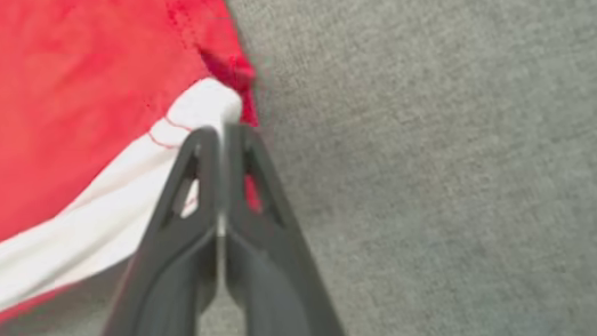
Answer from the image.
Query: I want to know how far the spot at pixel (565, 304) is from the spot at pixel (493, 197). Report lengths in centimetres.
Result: 2.5
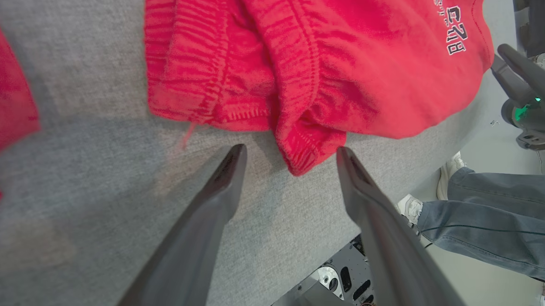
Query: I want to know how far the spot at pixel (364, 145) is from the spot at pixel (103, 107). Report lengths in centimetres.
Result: 15.5
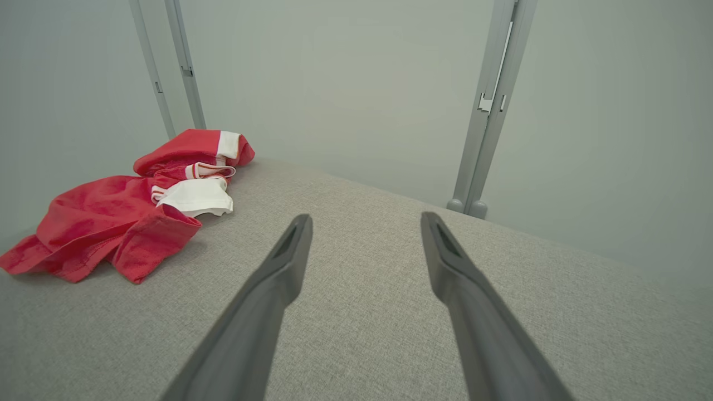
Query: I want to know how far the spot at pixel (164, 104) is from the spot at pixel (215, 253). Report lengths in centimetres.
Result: 86.5
